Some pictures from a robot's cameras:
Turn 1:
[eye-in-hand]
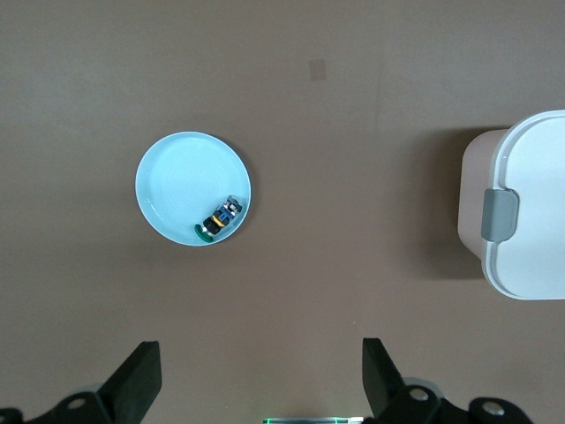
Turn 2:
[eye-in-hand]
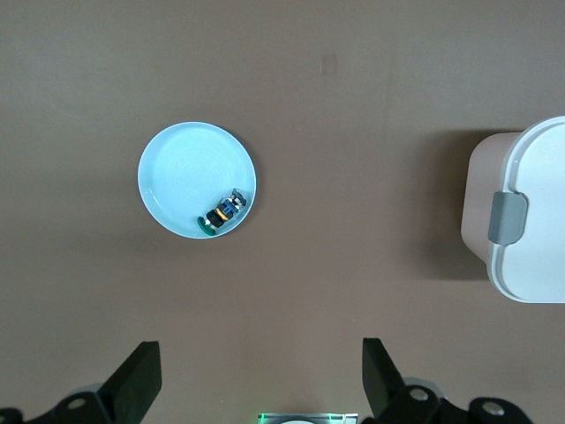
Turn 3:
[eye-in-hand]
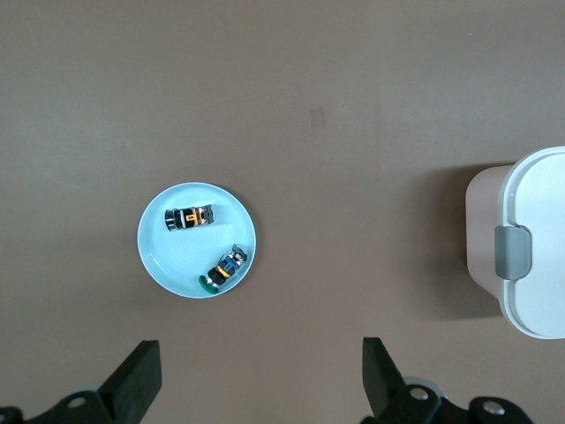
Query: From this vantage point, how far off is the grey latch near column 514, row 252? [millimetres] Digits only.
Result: 401
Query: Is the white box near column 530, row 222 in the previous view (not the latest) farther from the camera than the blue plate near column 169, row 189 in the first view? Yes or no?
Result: no
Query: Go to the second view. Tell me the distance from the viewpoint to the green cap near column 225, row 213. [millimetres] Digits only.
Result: 531
